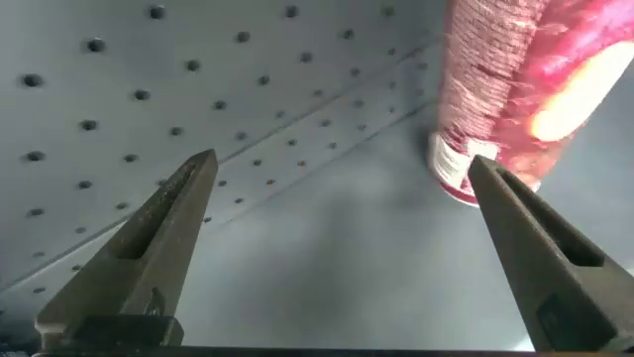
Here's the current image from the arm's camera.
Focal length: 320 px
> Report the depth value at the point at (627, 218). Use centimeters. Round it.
18 centimeters
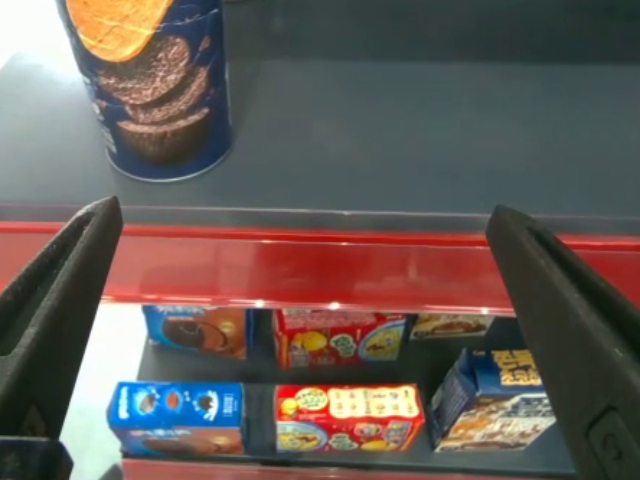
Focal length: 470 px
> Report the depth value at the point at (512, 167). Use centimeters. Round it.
24 centimeters
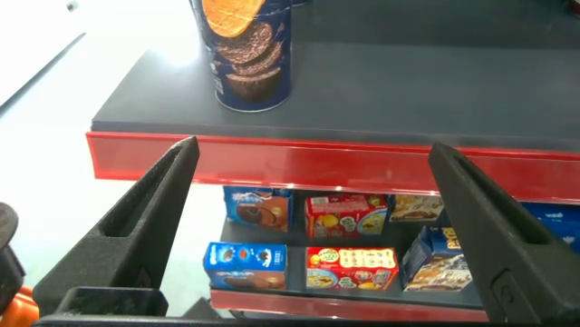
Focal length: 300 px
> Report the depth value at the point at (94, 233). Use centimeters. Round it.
8 centimeters
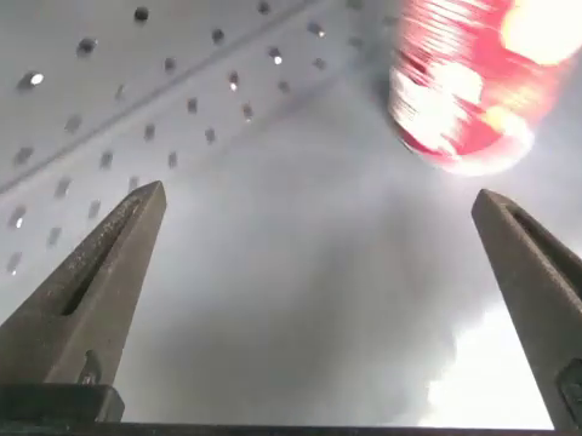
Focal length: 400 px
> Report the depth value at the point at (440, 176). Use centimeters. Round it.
20 centimeters
